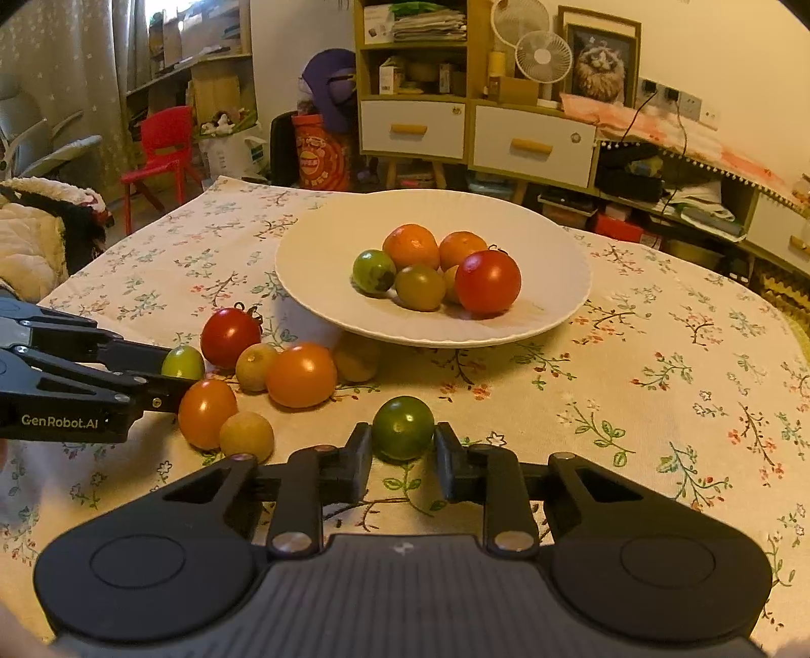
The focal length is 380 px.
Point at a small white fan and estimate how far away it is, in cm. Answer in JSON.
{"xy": [543, 56], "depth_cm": 84.2}
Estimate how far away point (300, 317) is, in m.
0.248
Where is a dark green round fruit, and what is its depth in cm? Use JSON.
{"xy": [404, 428], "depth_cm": 13.7}
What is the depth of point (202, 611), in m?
0.036
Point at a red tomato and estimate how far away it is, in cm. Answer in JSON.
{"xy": [487, 281], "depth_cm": 20.0}
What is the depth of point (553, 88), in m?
0.934
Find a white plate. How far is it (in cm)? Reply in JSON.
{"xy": [314, 243], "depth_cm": 25.9}
